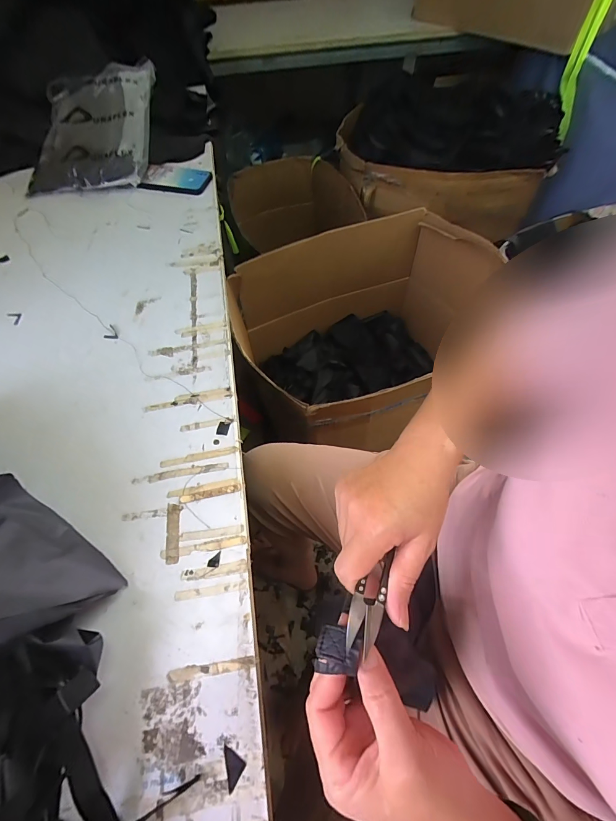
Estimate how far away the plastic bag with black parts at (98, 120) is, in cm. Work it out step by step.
Edges: (109, 64), (108, 188)
Actual size ~ 27.9 cm
Apparent size = sqrt((109 - 108)**2 + (188 - 64)**2) = 124 px
Focal length ~ 340 px
Depth = focal length * actual size / apparent size = 340 * 27.9 / 124 = 76.5 cm
